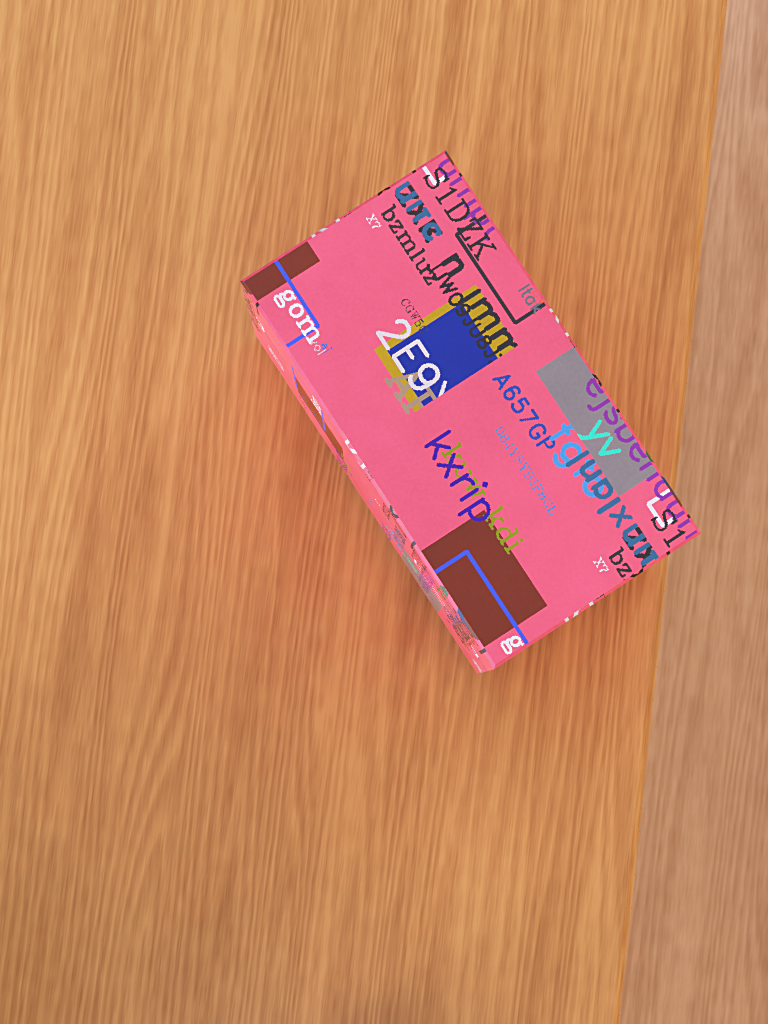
Between the spot at pixel (65, 440) and the spot at pixel (675, 545), the nearer to the camera turns out to be the spot at pixel (675, 545).
The distance between the lens and the box at (464, 413) is 50.8 cm.
The depth of the spot at pixel (518, 589) is 50.4 cm.
Along the camera's viewing axis, the spot at pixel (244, 535) is 58.3 cm out.
From where the picture was taken, the spot at pixel (144, 450) is about 58.5 cm away.
